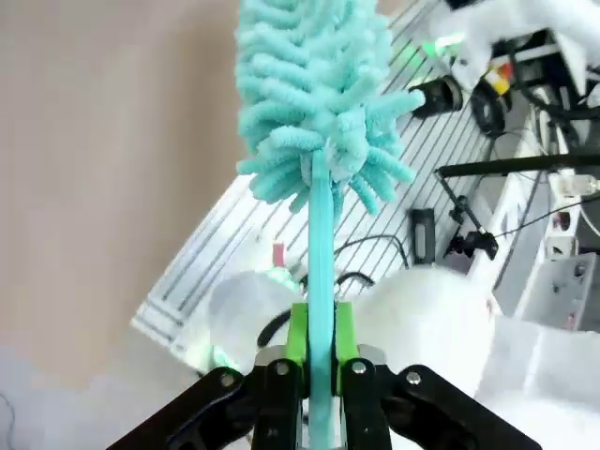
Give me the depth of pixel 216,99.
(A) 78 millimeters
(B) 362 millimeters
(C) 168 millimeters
(B)

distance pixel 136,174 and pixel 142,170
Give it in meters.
0.009 meters

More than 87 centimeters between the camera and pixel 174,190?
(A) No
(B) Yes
(A)

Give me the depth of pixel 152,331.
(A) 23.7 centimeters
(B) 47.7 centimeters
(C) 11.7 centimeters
(B)

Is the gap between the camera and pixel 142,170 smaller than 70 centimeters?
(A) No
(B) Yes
(B)

